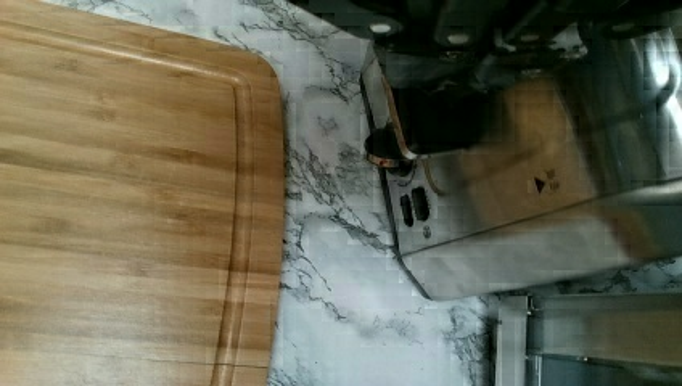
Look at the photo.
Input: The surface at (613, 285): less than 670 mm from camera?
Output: Yes
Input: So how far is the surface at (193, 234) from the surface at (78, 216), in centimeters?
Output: Around 5.2 cm, point to point.
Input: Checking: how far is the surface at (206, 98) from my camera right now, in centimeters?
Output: About 26.5 cm.
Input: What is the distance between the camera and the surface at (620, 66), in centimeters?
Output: Maybe 14.3 cm.
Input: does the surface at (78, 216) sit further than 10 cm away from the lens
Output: Yes
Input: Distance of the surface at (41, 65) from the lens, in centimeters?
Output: Maybe 24.4 cm.
